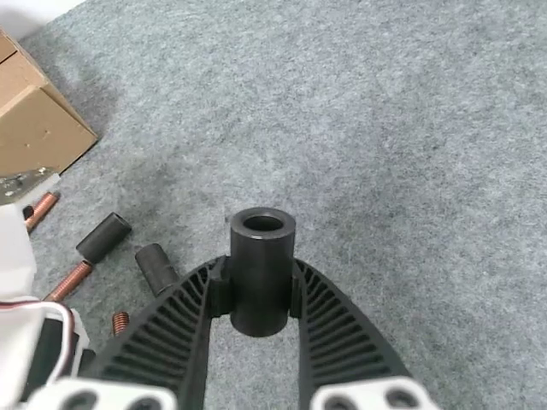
- Quick one: depth of point column 156, row 357?
Options: 0.05 m | 0.08 m | 0.13 m | 0.21 m
- 0.08 m
- As seen in the photo, which lies farther from the camera: point column 215, row 70 or point column 232, row 331?
Options: point column 215, row 70 | point column 232, row 331
- point column 215, row 70
- Depth comparison between point column 302, row 69 and point column 452, row 173: which is farther?
Options: point column 302, row 69 | point column 452, row 173
- point column 302, row 69
- Is point column 455, row 137 at a shallower depth than point column 250, row 291?
Options: Yes | No
- No
- Point column 156, row 357 and point column 455, row 137: distance?
Options: 0.24 m | 0.39 m | 1.11 m | 0.66 m
- 0.24 m
- Point column 232, row 331 is how far from point column 302, row 69?
Options: 0.20 m | 0.09 m | 0.14 m
- 0.20 m
